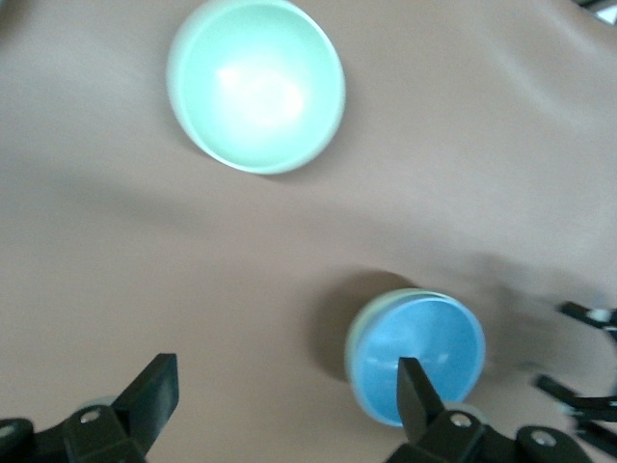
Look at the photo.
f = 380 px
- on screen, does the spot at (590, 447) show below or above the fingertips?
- In the image, the spot at (590, 447) is below the fingertips.
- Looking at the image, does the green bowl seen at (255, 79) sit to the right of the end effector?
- No.
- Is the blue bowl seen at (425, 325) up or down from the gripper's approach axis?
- Move down.
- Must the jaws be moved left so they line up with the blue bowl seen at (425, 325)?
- No.
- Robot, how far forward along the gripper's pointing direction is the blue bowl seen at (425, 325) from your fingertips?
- The blue bowl seen at (425, 325) is 23.0cm ahead.
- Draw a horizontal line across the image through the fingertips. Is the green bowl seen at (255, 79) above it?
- Yes.
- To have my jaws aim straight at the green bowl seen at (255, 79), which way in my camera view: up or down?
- Move the hand up.
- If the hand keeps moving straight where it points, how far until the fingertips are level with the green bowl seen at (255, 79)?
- About 19.4cm along the axis.
